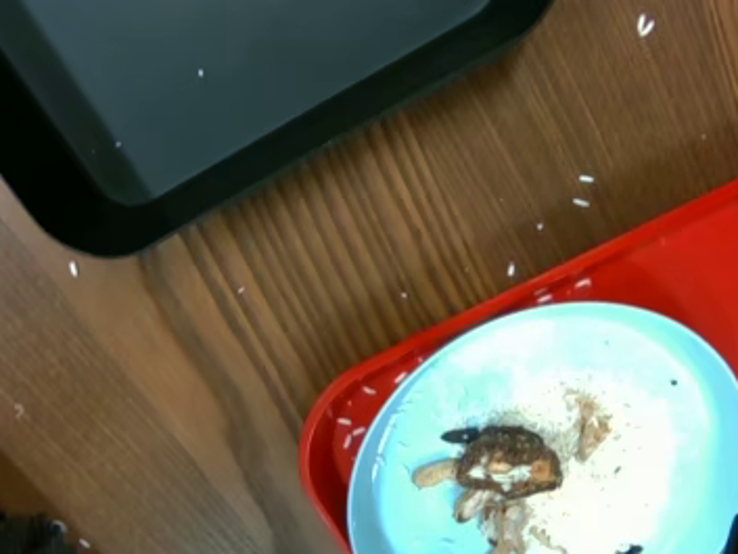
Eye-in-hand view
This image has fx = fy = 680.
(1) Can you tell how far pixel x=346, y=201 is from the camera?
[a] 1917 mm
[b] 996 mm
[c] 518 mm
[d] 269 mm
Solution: d
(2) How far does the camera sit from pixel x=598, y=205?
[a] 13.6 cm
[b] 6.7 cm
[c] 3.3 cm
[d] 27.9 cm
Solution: d
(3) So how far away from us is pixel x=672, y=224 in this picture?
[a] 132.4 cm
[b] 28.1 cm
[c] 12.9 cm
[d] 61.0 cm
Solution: b
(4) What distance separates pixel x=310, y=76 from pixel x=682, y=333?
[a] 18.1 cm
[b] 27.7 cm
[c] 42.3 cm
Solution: a
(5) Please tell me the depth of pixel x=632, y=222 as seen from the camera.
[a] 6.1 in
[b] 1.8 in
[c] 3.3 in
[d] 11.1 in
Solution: d
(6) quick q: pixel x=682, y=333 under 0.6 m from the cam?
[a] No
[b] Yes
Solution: b
